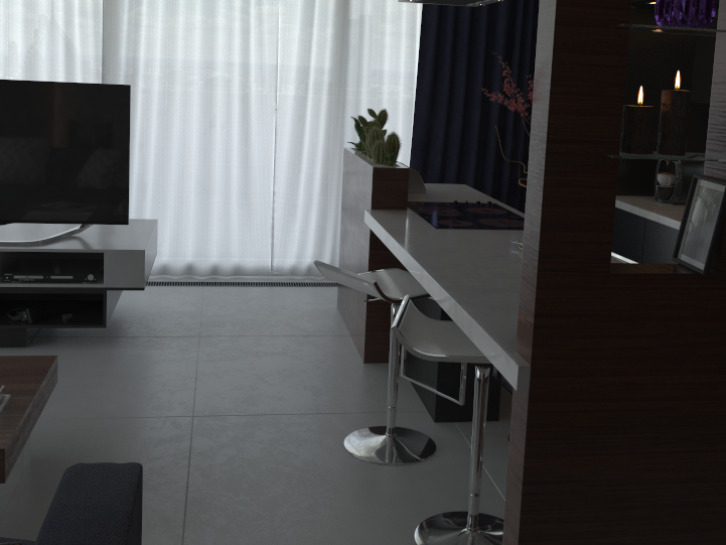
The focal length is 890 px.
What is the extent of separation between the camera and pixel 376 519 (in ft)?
9.62

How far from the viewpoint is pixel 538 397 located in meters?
2.10

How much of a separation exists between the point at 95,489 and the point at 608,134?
1.36 meters

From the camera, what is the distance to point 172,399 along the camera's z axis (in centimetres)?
385

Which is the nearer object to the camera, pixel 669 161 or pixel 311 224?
pixel 669 161

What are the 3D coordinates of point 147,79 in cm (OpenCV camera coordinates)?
(-138, -123, 561)

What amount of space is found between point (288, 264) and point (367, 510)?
10.5ft

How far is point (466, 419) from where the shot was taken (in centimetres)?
374

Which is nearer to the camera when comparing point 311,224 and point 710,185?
point 710,185

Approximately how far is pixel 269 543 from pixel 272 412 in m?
1.02

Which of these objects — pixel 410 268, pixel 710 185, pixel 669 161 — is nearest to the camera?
pixel 710 185

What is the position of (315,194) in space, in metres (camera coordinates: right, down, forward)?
(-0.32, -0.52, 5.99)

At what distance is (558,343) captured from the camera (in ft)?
6.80

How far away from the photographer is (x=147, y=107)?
565 centimetres

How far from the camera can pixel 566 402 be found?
211 cm

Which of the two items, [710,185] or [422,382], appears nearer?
[710,185]

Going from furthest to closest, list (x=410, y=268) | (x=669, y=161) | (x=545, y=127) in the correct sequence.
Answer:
1. (x=669, y=161)
2. (x=410, y=268)
3. (x=545, y=127)

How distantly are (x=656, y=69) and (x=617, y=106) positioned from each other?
337 cm

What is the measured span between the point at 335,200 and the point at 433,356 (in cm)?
357

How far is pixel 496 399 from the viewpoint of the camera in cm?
374

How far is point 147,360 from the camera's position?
4322mm

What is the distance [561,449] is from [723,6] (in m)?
1.12

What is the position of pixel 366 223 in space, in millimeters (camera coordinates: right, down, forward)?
(15, -234, 4192)
